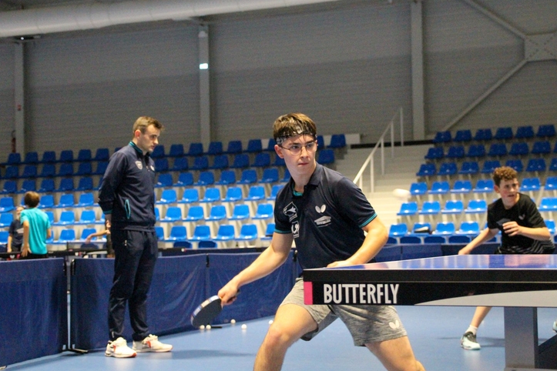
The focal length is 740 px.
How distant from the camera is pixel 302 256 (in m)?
3.37

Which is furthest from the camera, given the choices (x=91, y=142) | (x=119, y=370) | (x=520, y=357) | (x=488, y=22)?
(x=91, y=142)

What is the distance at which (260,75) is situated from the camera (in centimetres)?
2077

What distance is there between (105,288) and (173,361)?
1.18 m

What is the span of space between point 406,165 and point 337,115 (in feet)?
9.61

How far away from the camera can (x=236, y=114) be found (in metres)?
20.9

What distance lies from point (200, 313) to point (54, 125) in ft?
68.3

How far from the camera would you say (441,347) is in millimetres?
6580

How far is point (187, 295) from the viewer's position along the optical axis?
8052mm

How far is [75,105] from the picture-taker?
22471mm

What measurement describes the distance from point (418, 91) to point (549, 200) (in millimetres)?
5434

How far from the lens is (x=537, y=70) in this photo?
18.5 m

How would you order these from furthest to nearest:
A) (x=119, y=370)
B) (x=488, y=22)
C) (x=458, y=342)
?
(x=488, y=22) > (x=458, y=342) > (x=119, y=370)

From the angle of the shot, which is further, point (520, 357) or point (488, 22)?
point (488, 22)

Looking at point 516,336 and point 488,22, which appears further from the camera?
point 488,22

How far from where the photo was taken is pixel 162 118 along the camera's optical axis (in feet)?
70.6

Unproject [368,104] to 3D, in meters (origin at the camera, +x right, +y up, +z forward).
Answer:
(2.43, 2.20, 19.85)

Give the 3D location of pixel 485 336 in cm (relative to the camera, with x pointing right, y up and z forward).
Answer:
(203, -148, 721)

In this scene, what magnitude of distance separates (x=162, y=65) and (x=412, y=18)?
7.40 meters

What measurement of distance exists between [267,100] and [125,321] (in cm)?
1418

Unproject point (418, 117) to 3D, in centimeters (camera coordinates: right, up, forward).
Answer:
(363, 176, 1902)

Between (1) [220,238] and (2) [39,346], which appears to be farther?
(1) [220,238]

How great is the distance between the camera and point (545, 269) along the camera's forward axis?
6.69 ft
